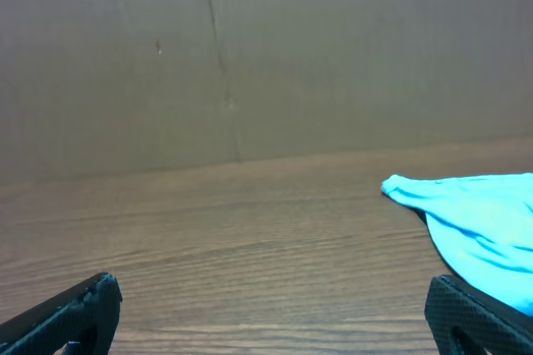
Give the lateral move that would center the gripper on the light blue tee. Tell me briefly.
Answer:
Something like 10.4 in right.
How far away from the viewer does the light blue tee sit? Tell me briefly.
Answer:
I'd say 14.2 in.
